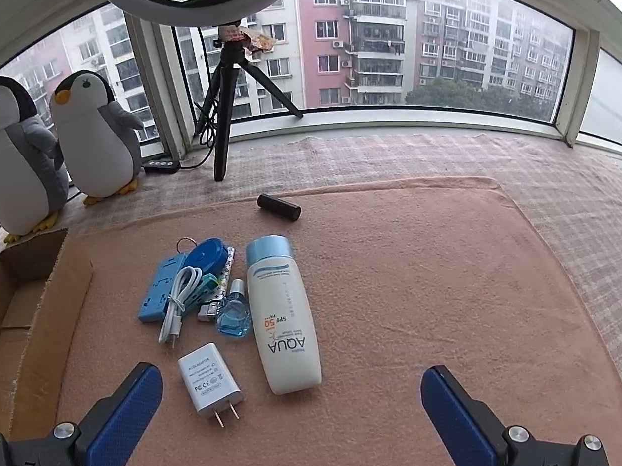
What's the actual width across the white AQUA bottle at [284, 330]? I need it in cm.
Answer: 4.5
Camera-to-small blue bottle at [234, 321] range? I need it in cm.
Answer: 24.5
